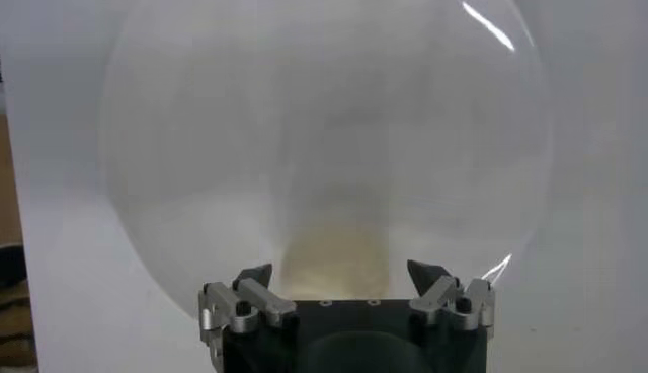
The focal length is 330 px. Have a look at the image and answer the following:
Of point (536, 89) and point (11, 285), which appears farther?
point (11, 285)

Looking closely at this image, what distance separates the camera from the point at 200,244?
0.802 feet

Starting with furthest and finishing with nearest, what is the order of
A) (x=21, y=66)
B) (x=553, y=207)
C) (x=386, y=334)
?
(x=553, y=207), (x=21, y=66), (x=386, y=334)

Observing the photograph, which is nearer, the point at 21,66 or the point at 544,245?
the point at 21,66

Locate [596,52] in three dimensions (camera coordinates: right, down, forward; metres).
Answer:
(0.218, -0.113, 0.267)

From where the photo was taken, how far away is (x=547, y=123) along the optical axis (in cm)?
24.5

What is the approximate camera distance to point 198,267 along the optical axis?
24.6 centimetres

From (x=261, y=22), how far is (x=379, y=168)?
0.432 feet

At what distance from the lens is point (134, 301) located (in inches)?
9.78

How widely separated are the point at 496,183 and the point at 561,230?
0.09 metres

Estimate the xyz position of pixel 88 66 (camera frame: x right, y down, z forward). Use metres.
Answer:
(-0.165, -0.088, 0.229)

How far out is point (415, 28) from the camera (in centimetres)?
23.8

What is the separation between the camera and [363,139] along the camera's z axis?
0.25 meters

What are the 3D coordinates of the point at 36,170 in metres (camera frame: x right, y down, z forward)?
(-0.204, -0.015, 0.232)

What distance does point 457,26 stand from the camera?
23.7 cm

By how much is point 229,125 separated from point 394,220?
141mm

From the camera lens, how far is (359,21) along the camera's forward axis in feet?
0.77

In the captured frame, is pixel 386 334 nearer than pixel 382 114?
Yes

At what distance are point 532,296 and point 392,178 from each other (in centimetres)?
16.9

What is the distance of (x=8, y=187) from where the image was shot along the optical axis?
816 mm

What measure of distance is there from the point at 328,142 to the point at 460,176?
105 mm

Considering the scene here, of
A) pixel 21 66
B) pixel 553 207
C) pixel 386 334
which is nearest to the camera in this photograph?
pixel 386 334

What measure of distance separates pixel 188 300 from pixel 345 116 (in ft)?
0.59
